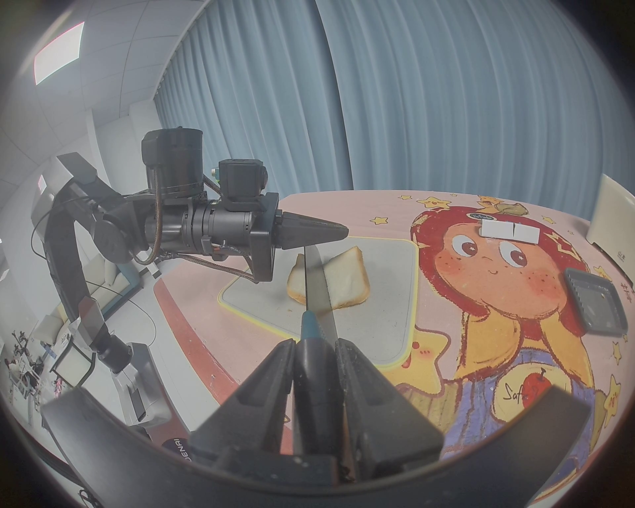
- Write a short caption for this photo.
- Robot arms working at a cartoon-print table
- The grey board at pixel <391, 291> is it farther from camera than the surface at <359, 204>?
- nope
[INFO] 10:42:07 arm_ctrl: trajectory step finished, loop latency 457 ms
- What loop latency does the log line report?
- 457 ms
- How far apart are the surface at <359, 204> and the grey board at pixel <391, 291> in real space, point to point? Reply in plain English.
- Straight-line distance, the surface at <359, 204> to the grey board at pixel <391, 291>: 305 millimeters.
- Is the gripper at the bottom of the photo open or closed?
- It is closed around the handle of a knife.
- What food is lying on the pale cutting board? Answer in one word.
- Bread
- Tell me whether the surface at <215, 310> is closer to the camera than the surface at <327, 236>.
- nope
